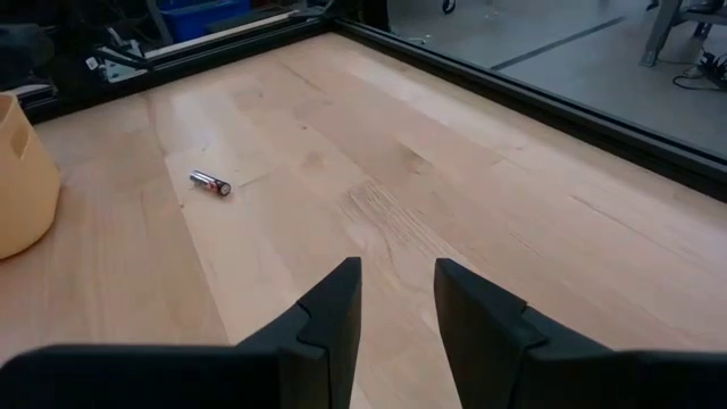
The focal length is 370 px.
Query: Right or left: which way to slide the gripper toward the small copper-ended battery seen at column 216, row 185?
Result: Left.
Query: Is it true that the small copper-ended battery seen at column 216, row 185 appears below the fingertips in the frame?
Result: No.
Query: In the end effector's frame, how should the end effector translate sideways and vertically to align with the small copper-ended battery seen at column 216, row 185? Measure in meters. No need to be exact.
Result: 0.13 m to the left; 0.04 m down.
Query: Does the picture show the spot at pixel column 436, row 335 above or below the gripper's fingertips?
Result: Below.
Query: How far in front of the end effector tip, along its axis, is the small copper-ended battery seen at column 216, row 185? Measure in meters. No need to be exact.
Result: Approx. 0.19 m.
